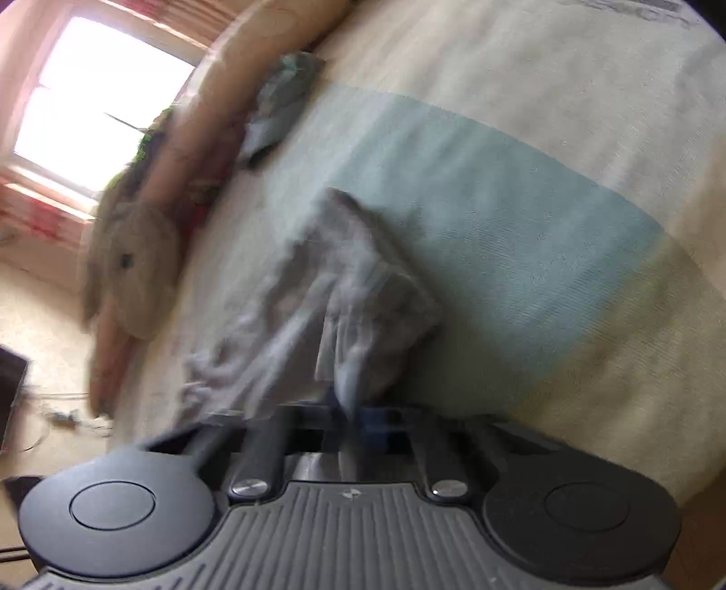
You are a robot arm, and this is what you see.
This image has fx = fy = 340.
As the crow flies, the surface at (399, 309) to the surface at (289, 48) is 80 centimetres.
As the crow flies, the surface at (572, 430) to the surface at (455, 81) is 21 centimetres.
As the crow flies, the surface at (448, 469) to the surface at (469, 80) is 21 centimetres.
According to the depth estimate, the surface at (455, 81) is 18 centimetres from the camera.
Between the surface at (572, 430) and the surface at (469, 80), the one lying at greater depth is the surface at (469, 80).
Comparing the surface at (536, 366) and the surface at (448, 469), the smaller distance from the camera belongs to the surface at (448, 469).
